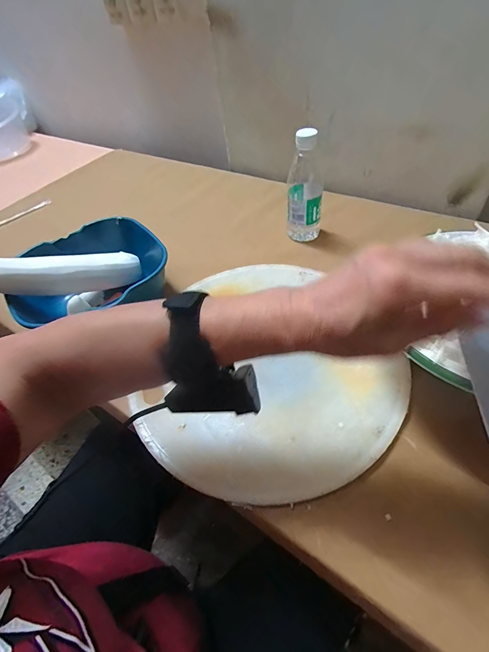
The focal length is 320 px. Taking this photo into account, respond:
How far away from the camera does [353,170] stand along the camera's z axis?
2.104ft

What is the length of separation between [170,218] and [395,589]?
718mm

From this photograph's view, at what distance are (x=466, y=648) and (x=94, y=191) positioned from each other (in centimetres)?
102.9

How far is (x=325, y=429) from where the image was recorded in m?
0.341

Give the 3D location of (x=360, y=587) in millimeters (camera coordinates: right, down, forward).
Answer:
(95, 216, 263)

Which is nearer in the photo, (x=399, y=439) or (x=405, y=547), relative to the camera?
(x=405, y=547)

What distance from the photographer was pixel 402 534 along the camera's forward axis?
0.280 metres

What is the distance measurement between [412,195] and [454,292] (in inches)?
22.22

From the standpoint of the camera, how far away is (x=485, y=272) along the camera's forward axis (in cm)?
17.2

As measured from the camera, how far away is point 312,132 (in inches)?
18.50

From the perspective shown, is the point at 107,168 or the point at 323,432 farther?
the point at 107,168

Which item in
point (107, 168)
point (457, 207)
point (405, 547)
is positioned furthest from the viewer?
point (107, 168)

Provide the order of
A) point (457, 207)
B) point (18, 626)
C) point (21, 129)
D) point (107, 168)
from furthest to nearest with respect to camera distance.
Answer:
point (21, 129), point (107, 168), point (457, 207), point (18, 626)

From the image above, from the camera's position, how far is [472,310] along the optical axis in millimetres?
176

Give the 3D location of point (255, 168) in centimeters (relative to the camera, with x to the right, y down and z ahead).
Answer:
(2.6, -38.6, 77.9)

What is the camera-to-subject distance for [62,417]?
8.97 inches

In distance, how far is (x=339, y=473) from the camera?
0.315 metres

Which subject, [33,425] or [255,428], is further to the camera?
[255,428]

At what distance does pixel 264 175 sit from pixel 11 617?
2.692 ft

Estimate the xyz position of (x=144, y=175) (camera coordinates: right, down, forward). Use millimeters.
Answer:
(-262, -395, 834)

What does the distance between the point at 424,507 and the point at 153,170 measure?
0.898m

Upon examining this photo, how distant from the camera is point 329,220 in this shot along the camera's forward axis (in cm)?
60.9

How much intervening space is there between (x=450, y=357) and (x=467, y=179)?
1.492 feet
